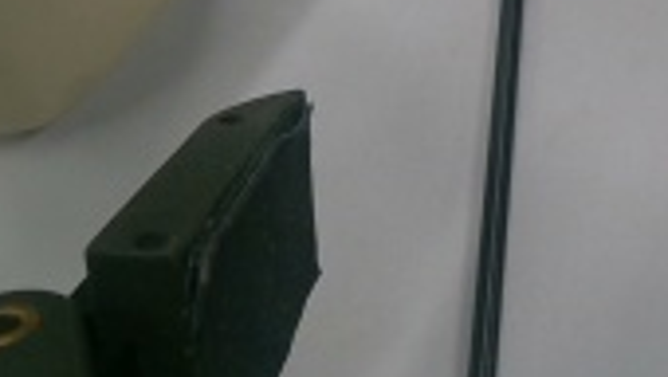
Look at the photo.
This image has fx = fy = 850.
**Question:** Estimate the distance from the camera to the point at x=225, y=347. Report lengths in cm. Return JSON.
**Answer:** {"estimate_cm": 8.1}

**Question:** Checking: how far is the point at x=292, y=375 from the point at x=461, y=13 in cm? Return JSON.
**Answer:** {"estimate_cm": 9.6}

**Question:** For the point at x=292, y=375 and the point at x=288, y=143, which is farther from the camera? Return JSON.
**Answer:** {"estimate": "point at x=292, y=375"}

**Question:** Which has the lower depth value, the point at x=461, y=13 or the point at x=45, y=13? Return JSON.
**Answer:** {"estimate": "point at x=45, y=13"}

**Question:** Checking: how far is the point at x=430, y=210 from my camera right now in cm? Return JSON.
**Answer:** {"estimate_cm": 19.3}

